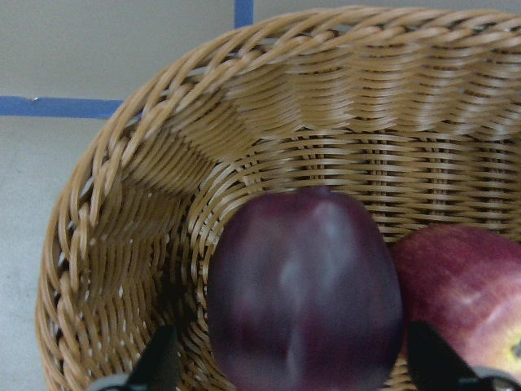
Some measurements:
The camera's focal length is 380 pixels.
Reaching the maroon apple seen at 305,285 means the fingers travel 0.004 meters right, 0.028 meters up and 0.021 meters back.
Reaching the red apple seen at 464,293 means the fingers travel 0.067 meters right, 0.021 meters up and 0.011 meters back.
